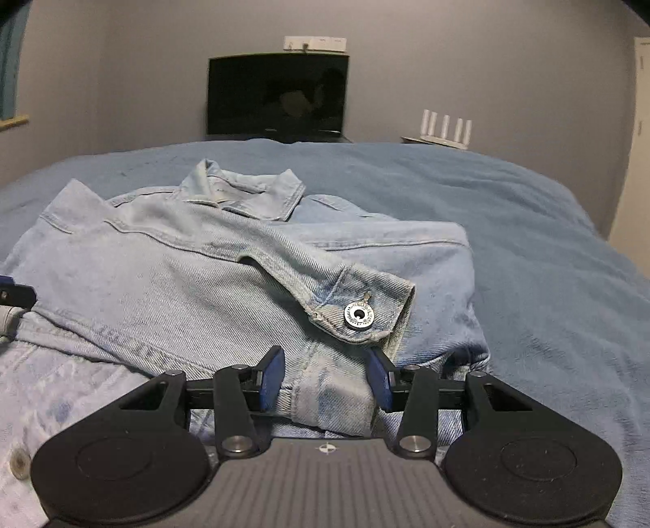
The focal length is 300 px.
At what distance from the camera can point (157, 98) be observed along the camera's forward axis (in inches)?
56.38

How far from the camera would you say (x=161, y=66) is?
1322 mm

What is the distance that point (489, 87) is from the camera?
1.284 meters

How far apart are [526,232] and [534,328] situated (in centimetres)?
25.9

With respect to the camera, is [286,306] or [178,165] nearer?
[286,306]

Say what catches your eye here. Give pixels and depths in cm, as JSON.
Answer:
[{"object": "metal snap button", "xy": [358, 314], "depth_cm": 15.4}]

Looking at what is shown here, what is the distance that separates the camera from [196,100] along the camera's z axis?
1.455m

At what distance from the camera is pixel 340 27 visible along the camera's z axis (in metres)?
1.219

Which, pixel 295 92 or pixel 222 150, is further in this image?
pixel 295 92

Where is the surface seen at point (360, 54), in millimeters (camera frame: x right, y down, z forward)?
(185, -1286, 1295)

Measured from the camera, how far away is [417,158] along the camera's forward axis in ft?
2.247

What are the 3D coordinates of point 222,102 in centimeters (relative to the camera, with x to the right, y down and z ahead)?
(-55.7, -100.2, 133.7)

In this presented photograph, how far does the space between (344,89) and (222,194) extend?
129.3cm

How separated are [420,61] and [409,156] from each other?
112.6cm

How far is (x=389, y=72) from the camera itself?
4.379 ft

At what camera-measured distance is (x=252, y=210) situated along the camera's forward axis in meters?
0.351

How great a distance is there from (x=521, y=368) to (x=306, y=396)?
0.499ft

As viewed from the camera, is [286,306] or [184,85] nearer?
[286,306]
